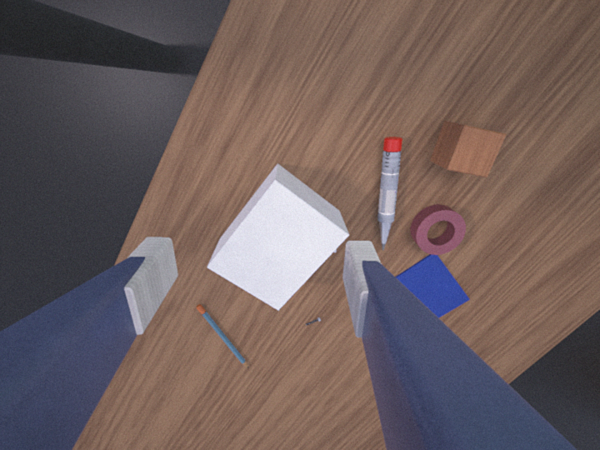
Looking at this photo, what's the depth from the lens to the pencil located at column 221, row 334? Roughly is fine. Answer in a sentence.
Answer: In camera coordinates, the pencil located at column 221, row 334 has a depth of 424 mm.
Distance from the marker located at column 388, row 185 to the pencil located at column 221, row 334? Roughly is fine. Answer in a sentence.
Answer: Between the pencil located at column 221, row 334 and the marker located at column 388, row 185, the distance is 294 mm.
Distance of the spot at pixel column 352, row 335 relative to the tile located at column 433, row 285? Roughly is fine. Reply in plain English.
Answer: Straight-line distance, the tile located at column 433, row 285 to the spot at pixel column 352, row 335: 131 mm.
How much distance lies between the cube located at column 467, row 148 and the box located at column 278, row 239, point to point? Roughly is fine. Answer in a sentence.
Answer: The cube located at column 467, row 148 and the box located at column 278, row 239 sit about 200 mm from each other.
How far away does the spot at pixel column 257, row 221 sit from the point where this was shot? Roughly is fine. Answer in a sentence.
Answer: From the viewpoint of this photo, the spot at pixel column 257, row 221 is 293 mm away.
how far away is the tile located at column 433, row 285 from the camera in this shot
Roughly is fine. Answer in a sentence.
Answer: Measured from the camera, the tile located at column 433, row 285 is 407 mm away.
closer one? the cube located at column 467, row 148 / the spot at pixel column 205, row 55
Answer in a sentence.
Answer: Between the spot at pixel column 205, row 55 and the cube located at column 467, row 148, the nearer to the camera turns out to be the cube located at column 467, row 148.
